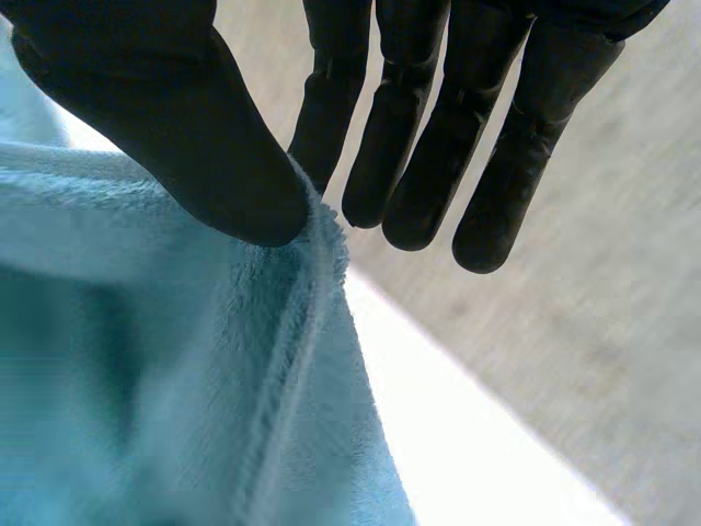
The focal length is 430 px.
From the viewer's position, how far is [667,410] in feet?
1.814

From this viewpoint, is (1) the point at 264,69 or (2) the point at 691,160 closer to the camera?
(2) the point at 691,160

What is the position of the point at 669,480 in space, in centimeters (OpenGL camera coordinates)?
(42.0, -28.7, -55.6)

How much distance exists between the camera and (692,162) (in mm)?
528

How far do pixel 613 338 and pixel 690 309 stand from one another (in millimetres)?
93

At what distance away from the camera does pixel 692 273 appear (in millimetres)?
534

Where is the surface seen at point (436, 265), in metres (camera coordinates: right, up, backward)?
(0.141, -0.010, -0.679)

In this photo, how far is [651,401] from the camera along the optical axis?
560mm

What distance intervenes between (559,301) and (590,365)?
9.6 cm

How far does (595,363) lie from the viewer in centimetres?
58.8

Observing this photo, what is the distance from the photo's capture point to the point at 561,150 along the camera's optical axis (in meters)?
0.591

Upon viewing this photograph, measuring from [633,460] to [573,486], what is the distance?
0.291ft

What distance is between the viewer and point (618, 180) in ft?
1.849

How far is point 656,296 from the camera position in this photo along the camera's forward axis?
55.2cm

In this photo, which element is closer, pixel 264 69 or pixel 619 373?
pixel 619 373

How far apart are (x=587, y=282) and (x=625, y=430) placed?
0.204 metres

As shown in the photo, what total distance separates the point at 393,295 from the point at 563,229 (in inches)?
10.70

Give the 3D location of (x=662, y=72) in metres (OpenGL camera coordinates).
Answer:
(0.396, 0.234, -0.536)

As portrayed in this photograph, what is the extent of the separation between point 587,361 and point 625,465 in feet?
0.478

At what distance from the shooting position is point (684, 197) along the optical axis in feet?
1.749
